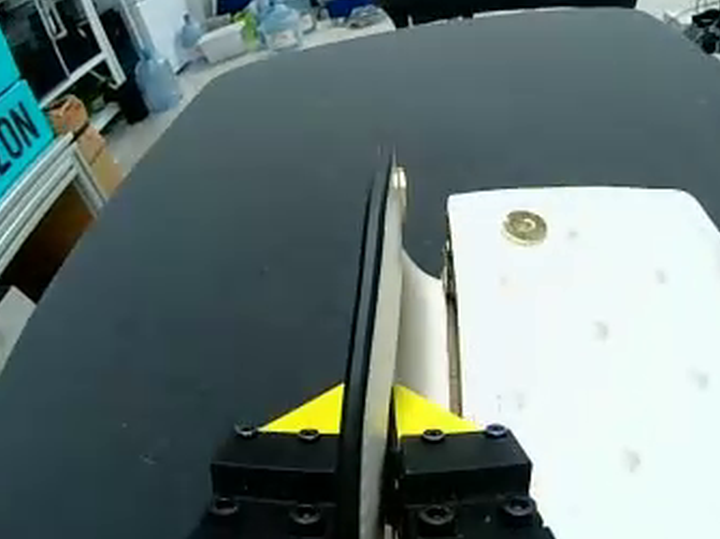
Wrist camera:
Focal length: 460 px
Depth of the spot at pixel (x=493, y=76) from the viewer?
43.6 centimetres
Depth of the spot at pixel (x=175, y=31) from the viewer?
401.8 centimetres
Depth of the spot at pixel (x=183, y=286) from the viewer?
31.8 centimetres
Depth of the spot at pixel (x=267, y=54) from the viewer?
390.3 centimetres
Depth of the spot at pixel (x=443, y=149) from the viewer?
35.9 centimetres
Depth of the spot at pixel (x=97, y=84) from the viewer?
329.8 centimetres
